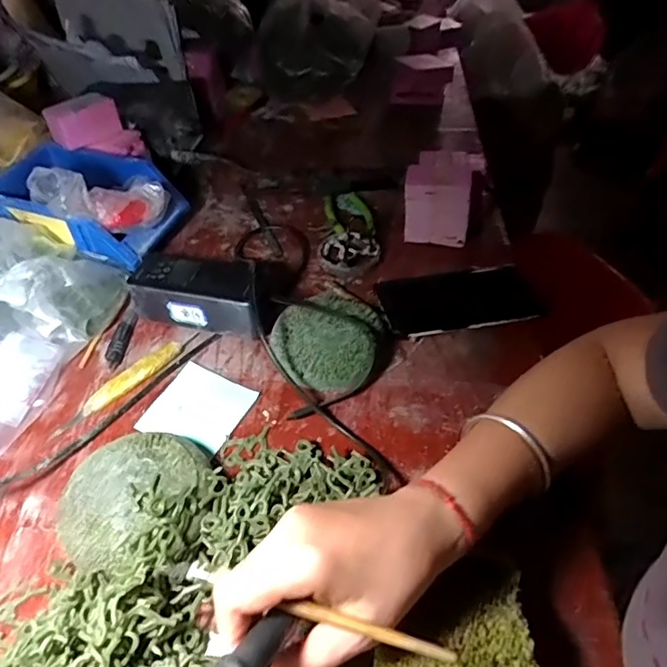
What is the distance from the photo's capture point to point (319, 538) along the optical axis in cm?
27.4

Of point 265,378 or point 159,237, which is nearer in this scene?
point 265,378

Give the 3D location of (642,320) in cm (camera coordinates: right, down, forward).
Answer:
(21.0, -0.9, 36.7)

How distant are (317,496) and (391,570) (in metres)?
0.12

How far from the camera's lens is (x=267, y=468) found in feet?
1.36

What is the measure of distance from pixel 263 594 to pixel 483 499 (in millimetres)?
131

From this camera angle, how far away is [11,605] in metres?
0.35

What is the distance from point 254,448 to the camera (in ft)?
1.44

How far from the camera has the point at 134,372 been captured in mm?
487

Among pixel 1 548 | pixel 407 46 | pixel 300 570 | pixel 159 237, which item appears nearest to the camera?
pixel 300 570

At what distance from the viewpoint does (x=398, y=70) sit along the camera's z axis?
0.88m

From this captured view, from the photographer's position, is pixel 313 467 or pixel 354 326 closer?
pixel 313 467

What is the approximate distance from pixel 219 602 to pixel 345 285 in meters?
0.37

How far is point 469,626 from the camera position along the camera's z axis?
0.31m

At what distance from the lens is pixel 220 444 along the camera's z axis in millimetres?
441

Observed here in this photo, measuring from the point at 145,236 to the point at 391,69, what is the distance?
540 millimetres

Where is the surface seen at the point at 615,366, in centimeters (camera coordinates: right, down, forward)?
(19.4, 2.2, 37.1)

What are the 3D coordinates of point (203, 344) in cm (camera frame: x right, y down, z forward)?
(-12.5, 1.1, 51.8)

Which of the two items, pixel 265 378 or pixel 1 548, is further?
pixel 265 378

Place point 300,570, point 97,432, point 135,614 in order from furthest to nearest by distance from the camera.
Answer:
point 97,432 → point 135,614 → point 300,570

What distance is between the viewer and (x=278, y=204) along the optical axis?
0.68 metres

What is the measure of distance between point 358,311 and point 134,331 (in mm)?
218

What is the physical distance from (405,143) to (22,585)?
69.2cm
